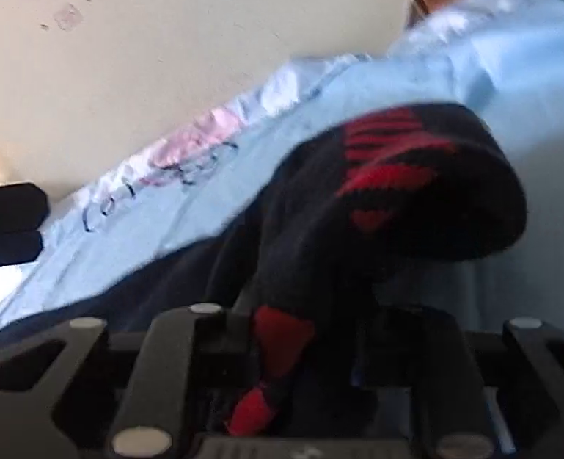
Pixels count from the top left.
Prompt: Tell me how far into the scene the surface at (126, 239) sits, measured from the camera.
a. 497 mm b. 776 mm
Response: a. 497 mm

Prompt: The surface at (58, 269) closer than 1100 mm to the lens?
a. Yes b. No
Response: a. Yes

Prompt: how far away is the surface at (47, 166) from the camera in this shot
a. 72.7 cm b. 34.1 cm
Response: a. 72.7 cm

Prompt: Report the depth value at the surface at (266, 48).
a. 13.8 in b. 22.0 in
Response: b. 22.0 in

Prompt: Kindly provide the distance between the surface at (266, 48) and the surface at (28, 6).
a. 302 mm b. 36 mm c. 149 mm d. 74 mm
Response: a. 302 mm

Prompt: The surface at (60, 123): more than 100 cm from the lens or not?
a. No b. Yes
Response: a. No

